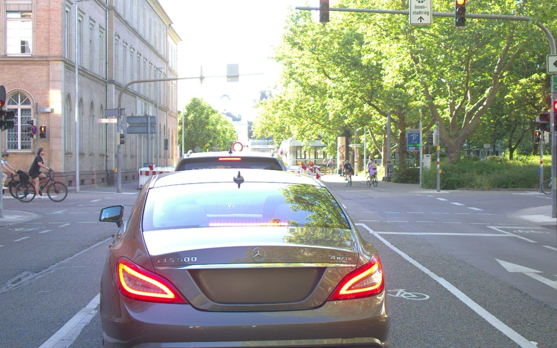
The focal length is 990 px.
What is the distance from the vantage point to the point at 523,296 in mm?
11339

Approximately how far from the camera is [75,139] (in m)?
46.6

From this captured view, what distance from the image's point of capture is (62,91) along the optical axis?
145 ft

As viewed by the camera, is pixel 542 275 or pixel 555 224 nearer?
pixel 542 275

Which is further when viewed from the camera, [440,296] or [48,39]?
[48,39]

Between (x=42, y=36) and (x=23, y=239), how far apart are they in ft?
87.2

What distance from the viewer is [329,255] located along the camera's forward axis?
5.71m

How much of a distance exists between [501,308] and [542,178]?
39.0 metres

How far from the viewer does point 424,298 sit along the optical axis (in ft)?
36.0

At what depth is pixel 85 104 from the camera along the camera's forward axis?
4458 centimetres

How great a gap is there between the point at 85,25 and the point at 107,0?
365 inches

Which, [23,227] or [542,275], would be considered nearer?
[542,275]

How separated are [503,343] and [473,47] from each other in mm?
41515

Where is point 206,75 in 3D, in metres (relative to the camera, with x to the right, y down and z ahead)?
(-3.38, -4.55, 47.83)

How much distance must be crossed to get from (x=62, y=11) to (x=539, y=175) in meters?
23.7

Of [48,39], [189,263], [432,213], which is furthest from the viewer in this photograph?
[48,39]

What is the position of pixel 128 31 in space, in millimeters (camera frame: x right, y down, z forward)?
(-8884, -8287, 59615)

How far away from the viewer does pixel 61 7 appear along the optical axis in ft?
145

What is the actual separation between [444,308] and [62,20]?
36622mm

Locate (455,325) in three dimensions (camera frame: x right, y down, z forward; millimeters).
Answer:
(1670, 1435, 9268)

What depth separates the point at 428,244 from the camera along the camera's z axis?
18.4 meters

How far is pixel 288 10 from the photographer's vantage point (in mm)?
71243

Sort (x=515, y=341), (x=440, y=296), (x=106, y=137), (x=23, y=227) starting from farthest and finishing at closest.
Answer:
(x=106, y=137) > (x=23, y=227) > (x=440, y=296) > (x=515, y=341)
